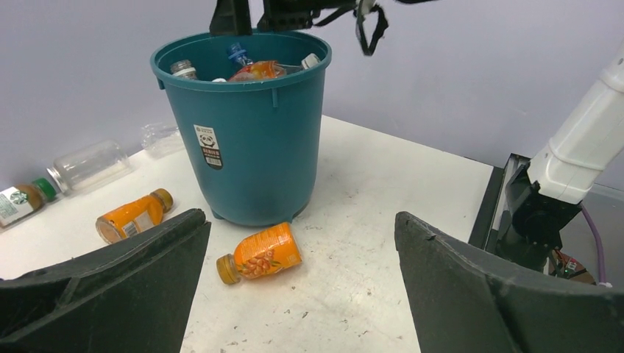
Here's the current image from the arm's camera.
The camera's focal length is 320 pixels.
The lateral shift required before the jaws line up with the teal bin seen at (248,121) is seventy-three millimetres to the left.
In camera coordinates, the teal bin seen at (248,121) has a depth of three hundred eighty-seven millimetres.
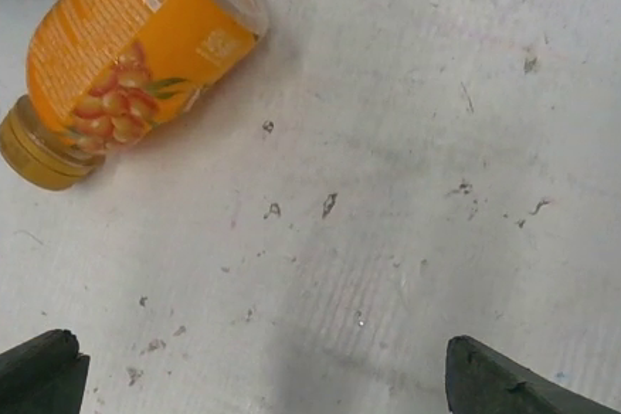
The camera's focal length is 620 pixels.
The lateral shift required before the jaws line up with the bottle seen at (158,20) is thirty-nine millimetres to the left.
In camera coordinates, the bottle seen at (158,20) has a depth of two hundred nine millimetres.
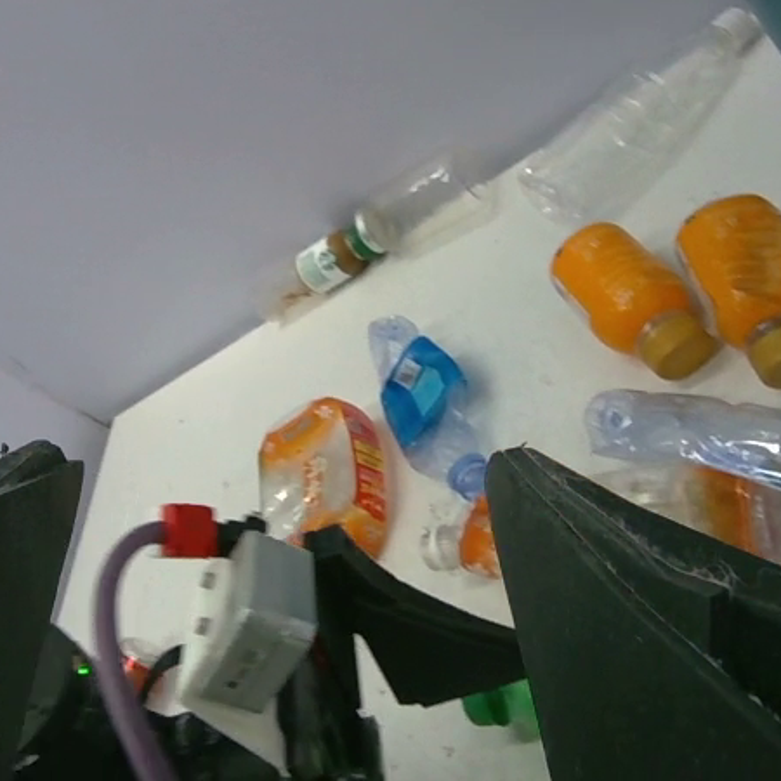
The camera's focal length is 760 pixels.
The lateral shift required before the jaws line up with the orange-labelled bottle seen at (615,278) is two hundred fifteen millimetres to the right.
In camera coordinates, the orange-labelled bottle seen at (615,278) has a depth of four hundred ninety-five millimetres.
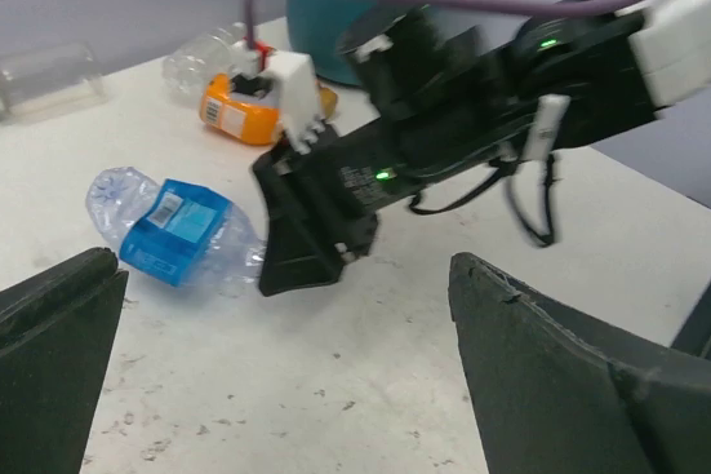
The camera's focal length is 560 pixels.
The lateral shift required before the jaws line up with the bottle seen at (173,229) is one hundred three millimetres to the left.
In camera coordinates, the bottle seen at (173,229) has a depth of four hundred sixty-three millimetres.
